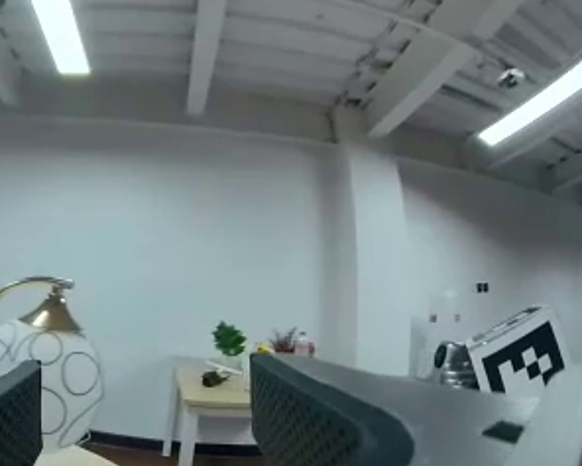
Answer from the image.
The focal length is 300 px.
Can you estimate how far the spot at pixel x=118, y=77 is from the spot at pixel x=81, y=238? [metres] Answer in JSON.
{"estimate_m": 1.50}
What distance is the spot at pixel x=321, y=205 from the camera at? [metres] Answer in JSON.
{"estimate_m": 2.83}
distance camera the spot at pixel x=81, y=238
[metres] Answer in JSON.
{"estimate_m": 1.87}
The spot at pixel x=307, y=85 further away than the spot at pixel x=118, y=77? Answer in JSON.
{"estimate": true}
am i right that the spot at pixel x=311, y=65 is further from camera than the spot at pixel x=177, y=305
Answer in JSON.
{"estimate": true}
